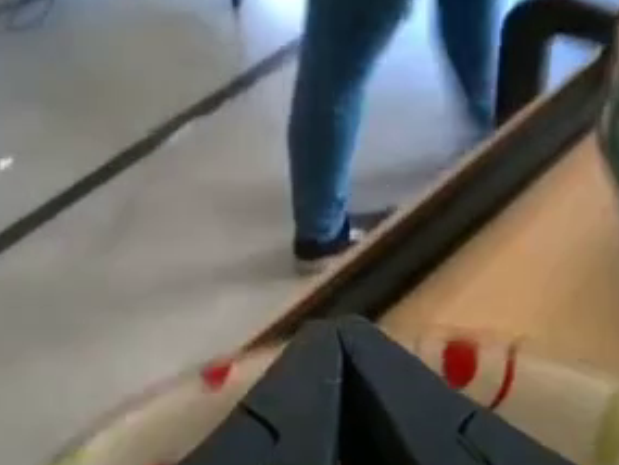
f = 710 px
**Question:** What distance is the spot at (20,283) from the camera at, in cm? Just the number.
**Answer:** 144.4

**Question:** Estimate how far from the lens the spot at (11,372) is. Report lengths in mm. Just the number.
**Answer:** 1289

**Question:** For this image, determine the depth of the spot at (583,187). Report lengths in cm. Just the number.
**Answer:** 30.7

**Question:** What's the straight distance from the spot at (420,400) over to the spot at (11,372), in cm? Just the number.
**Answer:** 136.4

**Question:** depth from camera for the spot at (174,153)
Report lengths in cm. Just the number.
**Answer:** 169.8

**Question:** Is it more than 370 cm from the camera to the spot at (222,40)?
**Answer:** nope

